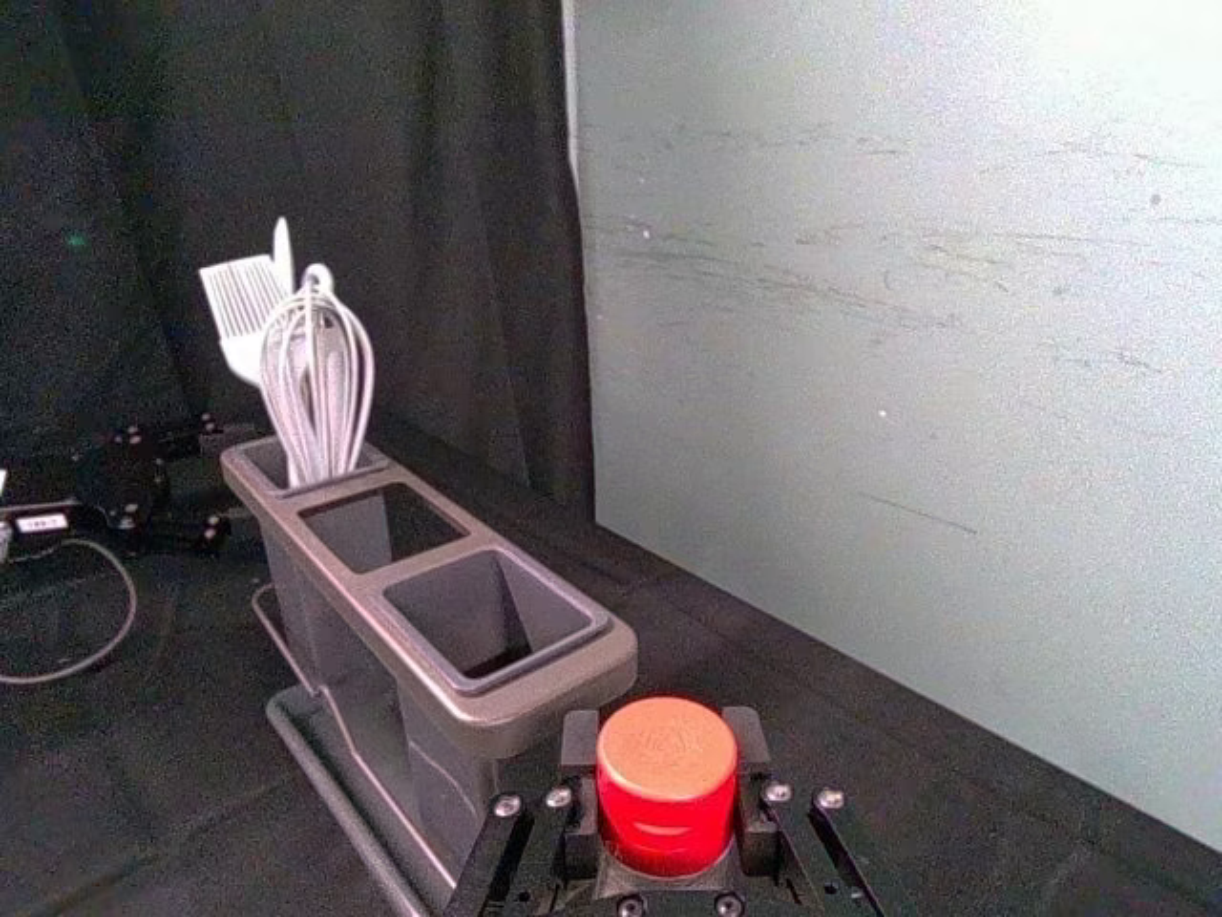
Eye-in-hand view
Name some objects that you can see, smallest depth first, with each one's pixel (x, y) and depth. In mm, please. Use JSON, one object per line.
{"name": "gray utensil holder", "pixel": [442, 652], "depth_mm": 264}
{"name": "white whisk", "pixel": [317, 360], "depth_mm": 334}

